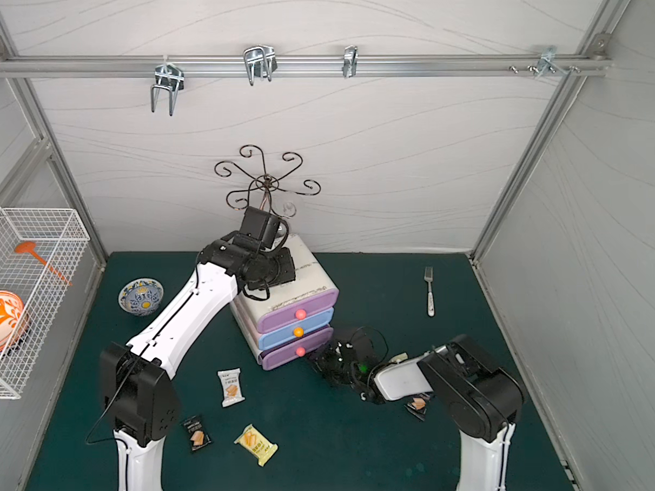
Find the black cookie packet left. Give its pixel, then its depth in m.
(198, 439), 0.857 m
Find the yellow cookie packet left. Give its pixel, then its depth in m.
(251, 439), 0.858 m
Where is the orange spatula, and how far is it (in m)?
(27, 246), 0.795 m
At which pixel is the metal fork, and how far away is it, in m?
(429, 270), 1.198 m
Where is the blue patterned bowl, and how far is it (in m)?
(135, 294), 1.095 m
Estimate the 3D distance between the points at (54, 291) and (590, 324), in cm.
104.2
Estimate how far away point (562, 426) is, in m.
0.936
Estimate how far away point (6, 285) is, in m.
0.737
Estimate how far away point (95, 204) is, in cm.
110.2
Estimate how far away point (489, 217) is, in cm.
116.5
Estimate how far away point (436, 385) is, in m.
0.558
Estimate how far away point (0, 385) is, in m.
0.561
